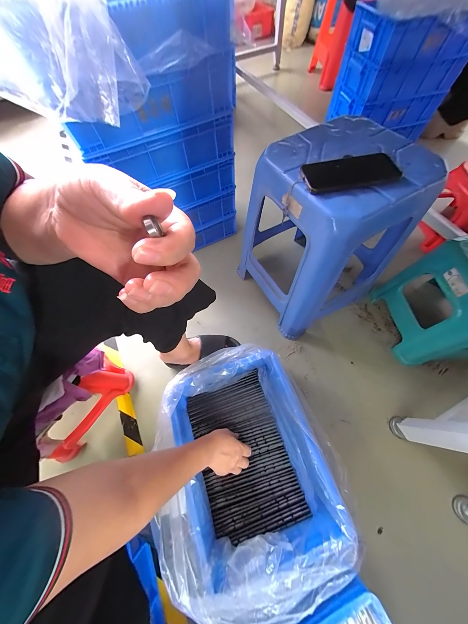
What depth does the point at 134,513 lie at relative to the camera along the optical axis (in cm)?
24.3

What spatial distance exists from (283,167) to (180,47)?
335mm

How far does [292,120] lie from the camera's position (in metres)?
1.024

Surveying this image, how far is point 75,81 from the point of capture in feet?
1.046

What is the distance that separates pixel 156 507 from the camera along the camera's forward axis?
27.2 cm

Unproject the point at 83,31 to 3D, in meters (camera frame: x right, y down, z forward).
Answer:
(-0.223, -0.415, 0.302)

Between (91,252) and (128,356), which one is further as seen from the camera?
(128,356)

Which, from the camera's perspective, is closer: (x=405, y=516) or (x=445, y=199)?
(x=405, y=516)

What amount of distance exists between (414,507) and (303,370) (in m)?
0.375

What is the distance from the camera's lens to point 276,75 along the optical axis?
151.8 cm

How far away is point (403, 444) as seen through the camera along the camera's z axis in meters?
0.540

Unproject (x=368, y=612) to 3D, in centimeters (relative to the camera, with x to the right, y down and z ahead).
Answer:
(25.0, 55.6, 37.7)

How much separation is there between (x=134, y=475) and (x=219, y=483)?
1.090 ft

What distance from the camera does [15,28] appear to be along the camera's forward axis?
0.311 meters

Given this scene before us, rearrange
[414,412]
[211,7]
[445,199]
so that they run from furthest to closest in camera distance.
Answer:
[445,199]
[414,412]
[211,7]

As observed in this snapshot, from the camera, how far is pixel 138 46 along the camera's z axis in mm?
398

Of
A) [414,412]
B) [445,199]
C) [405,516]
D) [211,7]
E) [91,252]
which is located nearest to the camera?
[91,252]

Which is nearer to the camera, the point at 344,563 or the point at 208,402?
the point at 344,563

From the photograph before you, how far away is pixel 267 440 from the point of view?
1.803ft

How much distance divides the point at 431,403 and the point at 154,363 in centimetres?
84.1

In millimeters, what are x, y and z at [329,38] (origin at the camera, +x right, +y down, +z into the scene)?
(686, -1961, 1458)

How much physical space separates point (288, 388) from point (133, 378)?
0.470 m

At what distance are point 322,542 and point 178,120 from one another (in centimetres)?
99.6
